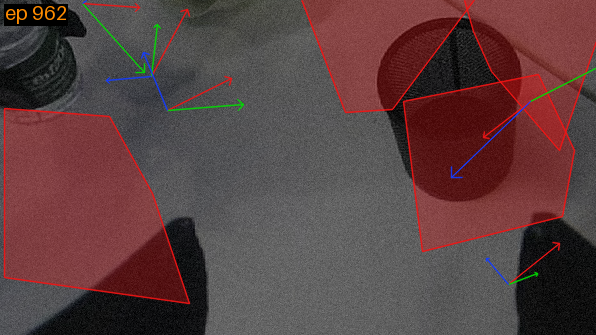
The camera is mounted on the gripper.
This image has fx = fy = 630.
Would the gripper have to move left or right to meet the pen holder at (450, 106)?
right

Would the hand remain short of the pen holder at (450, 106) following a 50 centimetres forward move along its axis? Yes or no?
no

